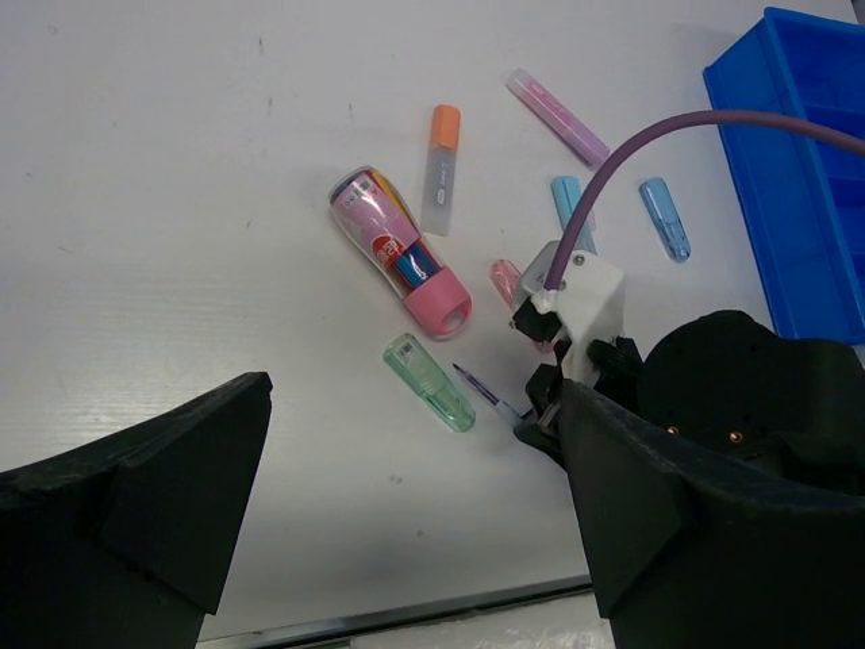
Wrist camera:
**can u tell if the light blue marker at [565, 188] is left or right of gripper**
Going by the photo, right.

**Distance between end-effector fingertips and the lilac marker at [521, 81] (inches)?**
16.9 inches, roughly.

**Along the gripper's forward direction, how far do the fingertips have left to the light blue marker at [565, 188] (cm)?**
Close to 31.3 centimetres.

